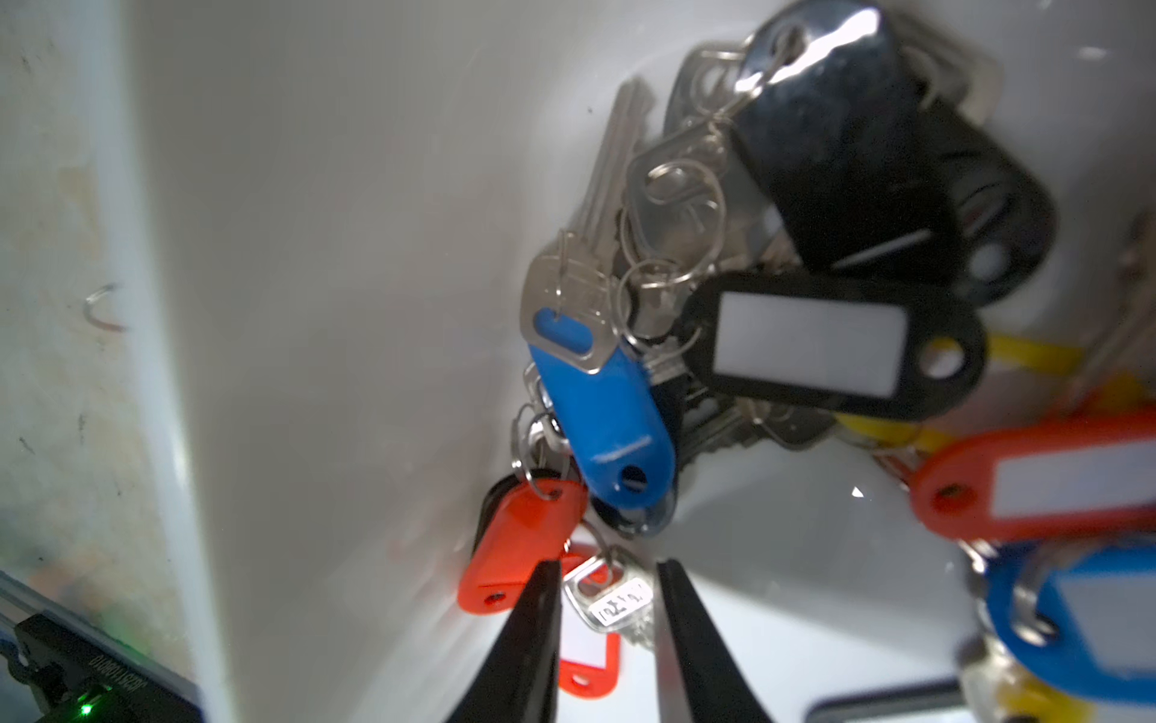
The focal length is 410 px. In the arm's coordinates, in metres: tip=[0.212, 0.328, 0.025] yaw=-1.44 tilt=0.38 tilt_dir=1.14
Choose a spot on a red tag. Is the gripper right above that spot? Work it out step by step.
Red tag: at (519, 544)
Going straight down, the gripper lands at: (606, 551)
Offset right in the image ≈ -0.018 m
Offset up in the image ≈ 0.006 m
Image right, in the arm's axes = (cos(yaw), sin(yaw)) = (cos(-1.44), sin(-1.44)) = (0.130, -0.991)
Image up, in the arm's axes = (-sin(yaw), cos(yaw)) = (0.991, 0.130)
Move = offset right * image right + offset up * image up = -0.018 * (0.130, -0.991) + 0.006 * (0.991, 0.130) = (0.004, 0.019) m
Target = tip + move = (0.212, 0.328) + (0.004, 0.019) = (0.216, 0.347) m
Distance to move = sqrt(0.004^2 + 0.019^2) = 0.019 m
Lined up (within 0.02 m)? 0.019 < 0.02, so yes
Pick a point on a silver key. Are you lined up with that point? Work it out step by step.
Silver key: at (616, 601)
Going straight down, the gripper lands at: (606, 551)
Offset right in the image ≈ 0.003 m
Offset up in the image ≈ -0.015 m
Image right, in the arm's axes = (cos(yaw), sin(yaw)) = (cos(-1.44), sin(-1.44)) = (0.130, -0.991)
Image up, in the arm's axes = (-sin(yaw), cos(yaw)) = (0.991, 0.130)
Move = offset right * image right + offset up * image up = 0.003 * (0.130, -0.991) + (-0.015) * (0.991, 0.130) = (-0.014, -0.005) m
Target = tip + move = (0.212, 0.328) + (-0.014, -0.005) = (0.198, 0.323) m
Distance to move = sqrt((-0.014)^2 + (-0.005)^2) = 0.015 m
Lined up (within 0.02 m)? 0.015 < 0.02, so yes
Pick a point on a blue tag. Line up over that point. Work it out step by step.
Blue tag: at (600, 426)
Going straight down, the gripper lands at: (606, 551)
Offset right in the image ≈ 0.000 m
Offset up in the image ≈ 0.036 m
Image right, in the arm's axes = (cos(yaw), sin(yaw)) = (cos(-1.44), sin(-1.44)) = (0.130, -0.991)
Image up, in the arm's axes = (-sin(yaw), cos(yaw)) = (0.991, 0.130)
Move = offset right * image right + offset up * image up = 0.000 * (0.130, -0.991) + 0.036 * (0.991, 0.130) = (0.036, 0.005) m
Target = tip + move = (0.212, 0.328) + (0.036, 0.005) = (0.248, 0.333) m
Distance to move = sqrt(0.036^2 + 0.005^2) = 0.036 m
Lined up to begin with (within 0.02 m)? 0.036 >= 0.02, so no
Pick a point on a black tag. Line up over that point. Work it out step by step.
Black tag: at (812, 350)
Going straight down, the gripper lands at: (606, 551)
Offset right in the image ≈ 0.039 m
Offset up in the image ≈ 0.056 m
Image right, in the arm's axes = (cos(yaw), sin(yaw)) = (cos(-1.44), sin(-1.44)) = (0.130, -0.991)
Image up, in the arm's axes = (-sin(yaw), cos(yaw)) = (0.991, 0.130)
Move = offset right * image right + offset up * image up = 0.039 * (0.130, -0.991) + 0.056 * (0.991, 0.130) = (0.061, -0.031) m
Target = tip + move = (0.212, 0.328) + (0.061, -0.031) = (0.273, 0.297) m
Distance to move = sqrt(0.061^2 + (-0.031)^2) = 0.068 m
Lined up to begin with (within 0.02 m)? 0.068 >= 0.02, so no
